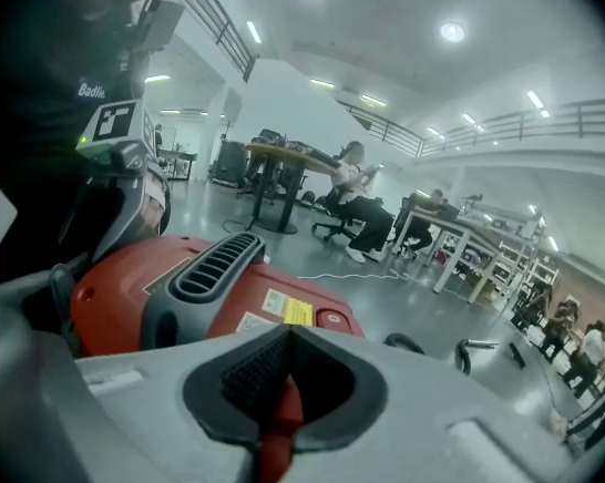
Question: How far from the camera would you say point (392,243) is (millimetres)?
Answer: About 3023 mm from the camera.

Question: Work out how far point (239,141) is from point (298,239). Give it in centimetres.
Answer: Best guess: 297.3 cm.

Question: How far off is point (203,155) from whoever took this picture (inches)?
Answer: About 121.3 in from the camera.

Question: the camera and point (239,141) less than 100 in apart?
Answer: no

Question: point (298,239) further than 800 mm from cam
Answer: yes

